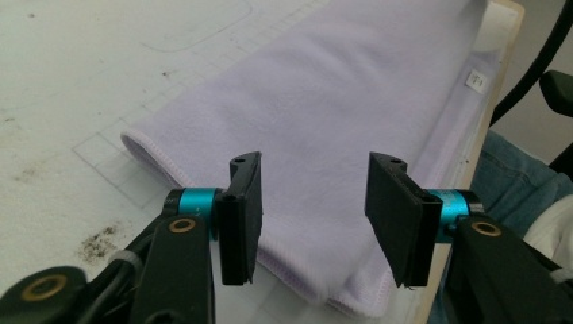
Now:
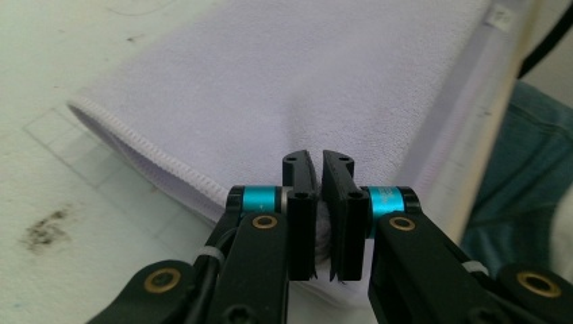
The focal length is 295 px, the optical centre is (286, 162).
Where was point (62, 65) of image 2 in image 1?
[104, 93]
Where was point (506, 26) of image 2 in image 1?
[480, 88]
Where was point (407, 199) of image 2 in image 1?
on the gripper
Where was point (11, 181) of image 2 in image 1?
[64, 198]
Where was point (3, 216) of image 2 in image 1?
[59, 229]
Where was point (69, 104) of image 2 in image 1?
[124, 134]
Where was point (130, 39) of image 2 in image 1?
[164, 74]
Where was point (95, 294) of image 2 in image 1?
hidden
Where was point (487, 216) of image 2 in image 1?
hidden
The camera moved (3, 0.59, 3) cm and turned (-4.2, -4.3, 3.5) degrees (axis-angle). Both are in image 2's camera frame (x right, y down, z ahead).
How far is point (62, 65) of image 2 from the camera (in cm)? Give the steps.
In image 1: (104, 93)
Lens distortion: small
Corrected for the turn = (104, 93) rotated by (4.2, 4.3, -3.5) degrees = (126, 84)
Disparity in x = 126 - 62 = 64 px
Pixels from centre = 126 - 286 = -160 px
Depth = (focal length * move right - pixels from centre * move ahead) / disparity = (295 * 3 - (-160) * 3) / 64 = (885 - (-480)) / 64 = 1365 / 64 = 21.3 cm
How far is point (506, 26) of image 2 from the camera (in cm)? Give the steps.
In image 1: (480, 88)
Lens distortion: small
Corrected for the turn = (480, 88) rotated by (4.2, 4.3, -3.5) degrees = (513, 46)
Disparity in y = 46 - 26 = 20 px
Pixels from centre = 46 - 162 = -116 px
Depth = (focal length * move down - pixels from centre * move ahead) / disparity = (295 * 0.59 - (-116) * 3) / 20 = (174.05 - (-348)) / 20 = 522.05 / 20 = 26.1 cm
